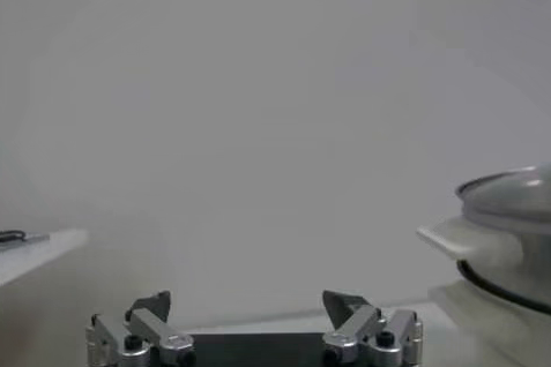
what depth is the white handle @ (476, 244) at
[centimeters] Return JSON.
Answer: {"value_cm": 28.7}
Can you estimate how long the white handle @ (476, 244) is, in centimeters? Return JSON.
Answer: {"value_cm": 8.2}
